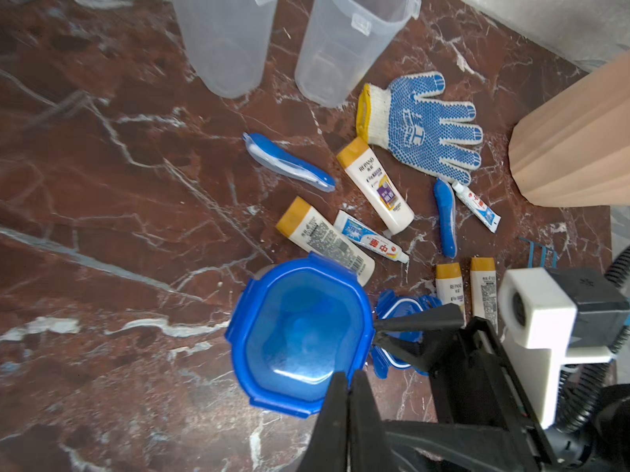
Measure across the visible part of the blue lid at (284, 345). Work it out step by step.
True span ≈ 8.5 cm
Edge pixels: (235, 372), (368, 300)
Apparent span = √((368 - 235)² + (372 - 300)²) = 151 px
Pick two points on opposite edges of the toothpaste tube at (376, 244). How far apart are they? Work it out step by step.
True span ≈ 10.6 cm
Edge pixels: (336, 218), (406, 263)
Apparent span = √((406 - 336)² + (263 - 218)²) = 83 px
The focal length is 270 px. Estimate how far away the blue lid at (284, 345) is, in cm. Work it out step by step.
Depth = focal length · true span / apparent span = 270 · 8.5 / 151 = 15.2 cm
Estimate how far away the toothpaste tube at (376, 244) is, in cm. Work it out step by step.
Depth = focal length · true span / apparent span = 270 · 10.6 / 83 = 34.5 cm
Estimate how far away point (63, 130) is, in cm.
23.0
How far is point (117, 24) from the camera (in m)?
0.25
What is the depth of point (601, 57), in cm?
58.0
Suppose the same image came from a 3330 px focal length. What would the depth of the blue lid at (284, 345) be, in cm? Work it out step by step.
Depth = focal length · true span / apparent span = 3330 · 8.5 / 151 = 187.5 cm
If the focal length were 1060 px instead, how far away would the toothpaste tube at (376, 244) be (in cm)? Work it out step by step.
Depth = focal length · true span / apparent span = 1060 · 10.6 / 83 = 135.4 cm
